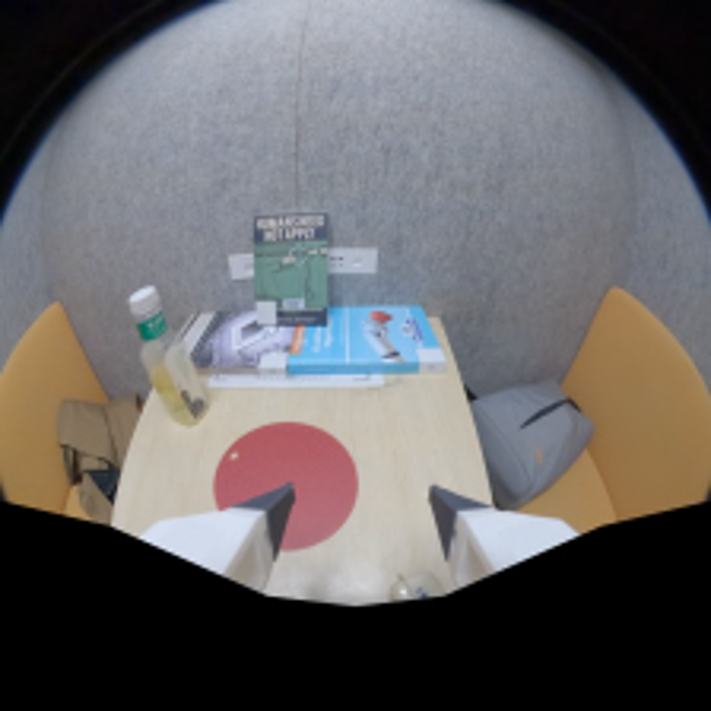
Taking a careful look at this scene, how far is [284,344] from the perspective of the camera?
0.47 meters

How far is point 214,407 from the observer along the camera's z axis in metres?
0.38

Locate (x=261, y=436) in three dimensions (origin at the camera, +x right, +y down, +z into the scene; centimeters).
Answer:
(-12.3, 10.4, 34.1)

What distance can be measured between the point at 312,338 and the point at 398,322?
0.554 feet

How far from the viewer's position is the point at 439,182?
418 mm

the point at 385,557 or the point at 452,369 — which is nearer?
the point at 385,557

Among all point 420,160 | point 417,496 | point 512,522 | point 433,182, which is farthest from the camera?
point 433,182

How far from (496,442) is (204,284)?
705 mm

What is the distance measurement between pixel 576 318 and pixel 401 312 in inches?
21.99

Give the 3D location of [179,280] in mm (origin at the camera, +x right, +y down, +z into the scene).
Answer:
(-390, -170, 508)

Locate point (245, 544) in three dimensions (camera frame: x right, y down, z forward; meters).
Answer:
(-0.035, 0.060, 0.069)

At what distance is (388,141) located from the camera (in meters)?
0.37

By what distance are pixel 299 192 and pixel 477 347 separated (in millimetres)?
546

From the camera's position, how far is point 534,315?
609 millimetres

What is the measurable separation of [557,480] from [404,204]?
2.444ft

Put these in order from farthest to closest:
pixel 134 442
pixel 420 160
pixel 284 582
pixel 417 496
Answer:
pixel 420 160, pixel 134 442, pixel 417 496, pixel 284 582

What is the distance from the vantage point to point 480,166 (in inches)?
15.33

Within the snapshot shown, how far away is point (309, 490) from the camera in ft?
0.94

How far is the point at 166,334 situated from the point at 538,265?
728 mm

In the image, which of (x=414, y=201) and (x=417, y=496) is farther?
(x=414, y=201)

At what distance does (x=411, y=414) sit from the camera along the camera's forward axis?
1.263 ft

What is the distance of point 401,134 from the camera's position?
0.36 meters

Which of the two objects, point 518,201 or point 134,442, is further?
point 518,201
